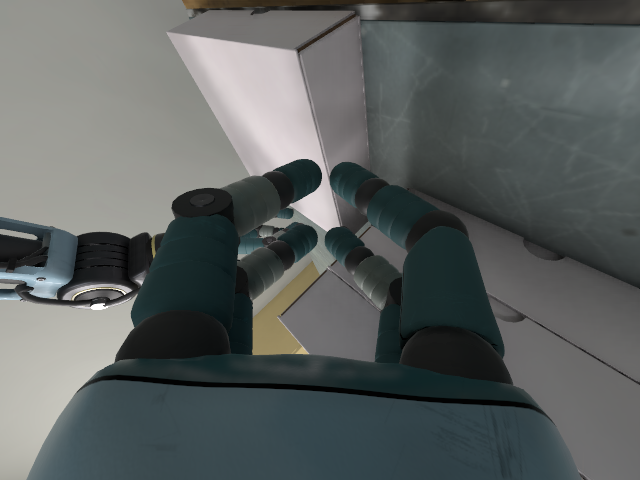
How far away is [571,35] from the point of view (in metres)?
0.09

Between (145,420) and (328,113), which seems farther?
(328,113)

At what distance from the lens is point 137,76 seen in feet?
2.57

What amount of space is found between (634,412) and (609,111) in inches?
4.97

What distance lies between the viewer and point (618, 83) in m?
0.09

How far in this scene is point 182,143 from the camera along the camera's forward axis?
3.174 feet

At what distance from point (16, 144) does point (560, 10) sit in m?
1.13

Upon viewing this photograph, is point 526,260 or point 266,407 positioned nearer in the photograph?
point 266,407

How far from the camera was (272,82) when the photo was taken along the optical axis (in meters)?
0.16

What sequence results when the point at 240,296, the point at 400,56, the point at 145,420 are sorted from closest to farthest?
the point at 145,420
the point at 240,296
the point at 400,56

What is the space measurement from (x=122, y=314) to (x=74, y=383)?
0.41m

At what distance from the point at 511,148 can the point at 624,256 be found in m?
0.08

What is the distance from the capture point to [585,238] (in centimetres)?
13.2

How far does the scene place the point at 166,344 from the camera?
0.135ft

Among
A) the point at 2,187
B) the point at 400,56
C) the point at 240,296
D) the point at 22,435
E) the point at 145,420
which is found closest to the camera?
the point at 145,420

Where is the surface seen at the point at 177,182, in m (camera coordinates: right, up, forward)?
(-0.601, 0.243, 1.029)

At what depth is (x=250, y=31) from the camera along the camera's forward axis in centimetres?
16.2

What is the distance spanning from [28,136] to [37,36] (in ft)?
0.85

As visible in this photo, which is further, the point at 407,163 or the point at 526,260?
the point at 407,163

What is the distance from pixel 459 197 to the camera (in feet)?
0.57

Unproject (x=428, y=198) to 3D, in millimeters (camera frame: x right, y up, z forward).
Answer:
(86, 33, 193)

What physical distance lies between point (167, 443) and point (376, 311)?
0.452ft

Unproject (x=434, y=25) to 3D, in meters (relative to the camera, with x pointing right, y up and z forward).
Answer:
(0.055, 0.102, 0.117)
